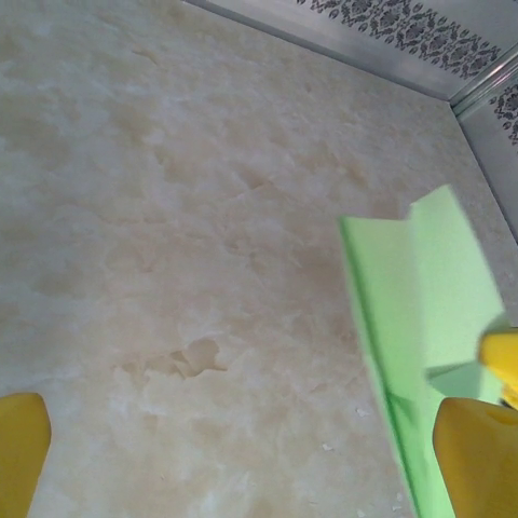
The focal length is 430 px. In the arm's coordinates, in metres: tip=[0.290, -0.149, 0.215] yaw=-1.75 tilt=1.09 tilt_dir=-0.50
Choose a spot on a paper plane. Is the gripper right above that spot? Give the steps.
Paper plane: at (417, 325)
Where the gripper would land: (60, 476)
Offset right in the picture ≈ 0.138 m
Offset up in the picture ≈ 0.069 m
Picture right, in the arm's axes = (cos(yaw), sin(yaw)) = (cos(-1.75), sin(-1.75)) = (-0.178, -0.984)
Picture up, in the arm's axes = (-sin(yaw), cos(yaw)) = (0.984, -0.178)
Move = offset right × picture right + offset up × picture up = 0.138 × (-0.178, -0.984) + 0.069 × (0.984, -0.178) = (0.043, -0.148) m
New position = tip + move = (0.290, -0.149) + (0.043, -0.148) = (0.333, -0.297) m
Distance to move = √(0.043² + (-0.148)²) = 0.154 m
Lined up (within 0.02 m)? 0.154 ≥ 0.02, so no
